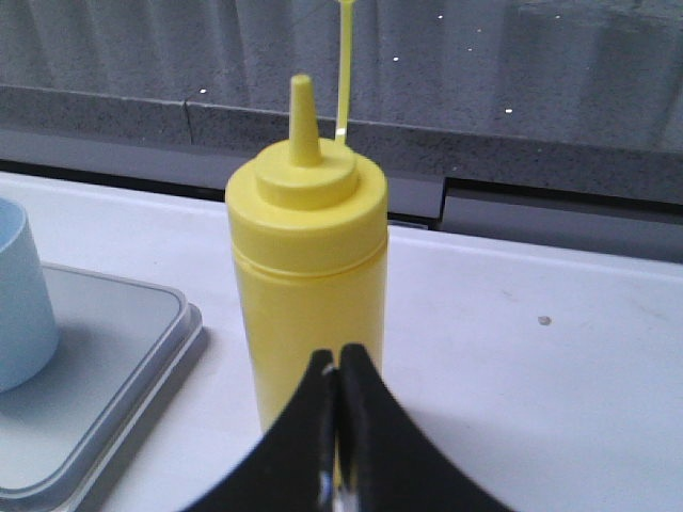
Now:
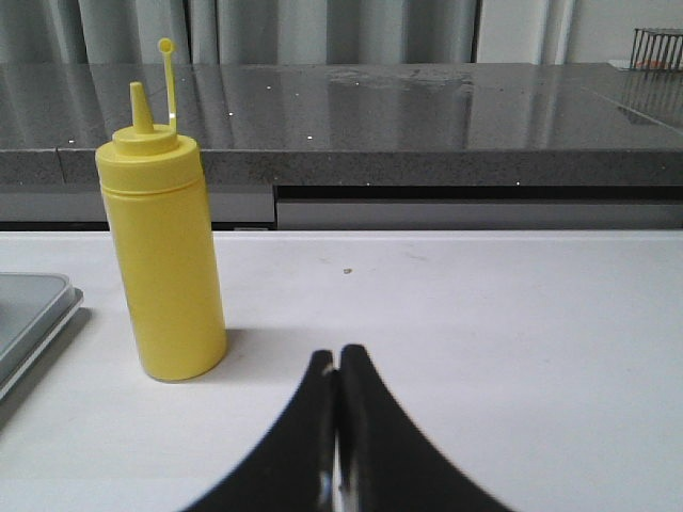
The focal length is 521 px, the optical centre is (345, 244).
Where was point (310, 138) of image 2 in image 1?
[509, 111]
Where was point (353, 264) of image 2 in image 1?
[553, 308]
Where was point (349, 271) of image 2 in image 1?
[547, 321]
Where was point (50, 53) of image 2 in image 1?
out of view
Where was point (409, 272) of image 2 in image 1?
[642, 341]
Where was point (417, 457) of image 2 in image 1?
on the gripper
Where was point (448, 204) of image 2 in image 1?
out of view
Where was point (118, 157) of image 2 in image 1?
[261, 208]
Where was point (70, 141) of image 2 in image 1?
[202, 90]
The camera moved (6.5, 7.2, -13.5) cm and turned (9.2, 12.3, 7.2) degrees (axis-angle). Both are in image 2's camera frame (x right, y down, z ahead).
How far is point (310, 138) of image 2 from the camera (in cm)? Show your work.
In image 1: (509, 111)
Lens distortion: small
Without the rotation = (509, 111) rotated by (-9.2, -12.3, -7.2) degrees = (378, 190)
Disparity in x = 378 - 310 = 68 px
Pixels from centre = 378 - 345 = 33 px
Depth = (focal length · move right - pixels from centre · move ahead) / disparity = (521 · 6.5 - 33 · (-13.5)) / 68 = (3386.5 - (-445.5)) / 68 = 3832 / 68 = 56.4 cm
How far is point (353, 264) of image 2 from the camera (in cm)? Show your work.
In image 1: (553, 308)
Lens distortion: small
Without the rotation = (553, 308) rotated by (-9.2, -12.3, -7.2) degrees = (447, 370)
Disparity in y = 370 - 264 = 106 px
Pixels from centre = 370 - 244 = 126 px
Depth = (focal length · move down - pixels from centre · move ahead) / disparity = (521 · 7.2 - 126 · (-13.5)) / 106 = (3751.2 - (-1701)) / 106 = 5452.2 / 106 = 51.4 cm
